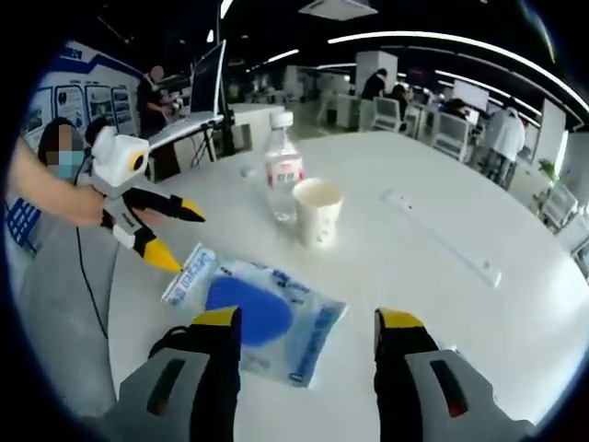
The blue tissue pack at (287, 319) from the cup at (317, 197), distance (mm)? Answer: 162
